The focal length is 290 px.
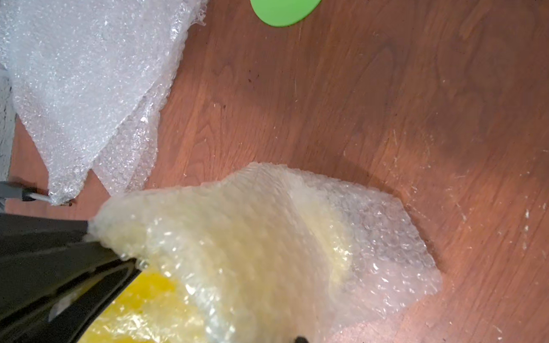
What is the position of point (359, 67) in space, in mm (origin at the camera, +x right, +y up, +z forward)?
(63, 71, 222)

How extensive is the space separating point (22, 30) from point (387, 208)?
0.514 metres

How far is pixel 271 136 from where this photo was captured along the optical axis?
0.819ft

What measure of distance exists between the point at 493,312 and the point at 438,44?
0.169m

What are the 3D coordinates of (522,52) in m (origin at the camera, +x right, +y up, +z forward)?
(0.150, 0.067, 0.186)

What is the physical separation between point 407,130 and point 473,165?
46 millimetres

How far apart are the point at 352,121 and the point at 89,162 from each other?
0.998 ft

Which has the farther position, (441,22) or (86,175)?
(86,175)

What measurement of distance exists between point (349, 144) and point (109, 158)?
26.5cm

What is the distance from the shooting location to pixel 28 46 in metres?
0.390

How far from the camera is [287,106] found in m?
0.244

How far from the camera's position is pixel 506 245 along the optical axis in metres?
0.186

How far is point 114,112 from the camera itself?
1.043 feet

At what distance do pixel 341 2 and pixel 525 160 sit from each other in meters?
0.160

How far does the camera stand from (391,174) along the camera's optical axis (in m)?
0.213

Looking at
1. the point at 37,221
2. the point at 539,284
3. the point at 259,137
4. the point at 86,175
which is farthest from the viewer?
the point at 86,175

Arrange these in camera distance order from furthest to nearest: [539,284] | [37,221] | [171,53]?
1. [171,53]
2. [539,284]
3. [37,221]

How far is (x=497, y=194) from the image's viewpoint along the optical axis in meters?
0.189

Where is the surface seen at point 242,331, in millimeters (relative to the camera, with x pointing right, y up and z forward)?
(-9, -39, 72)

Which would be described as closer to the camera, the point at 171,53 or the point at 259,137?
the point at 259,137

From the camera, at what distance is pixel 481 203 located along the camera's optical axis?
0.628ft

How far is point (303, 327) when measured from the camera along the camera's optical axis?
8.8 cm

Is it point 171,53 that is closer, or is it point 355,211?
point 355,211
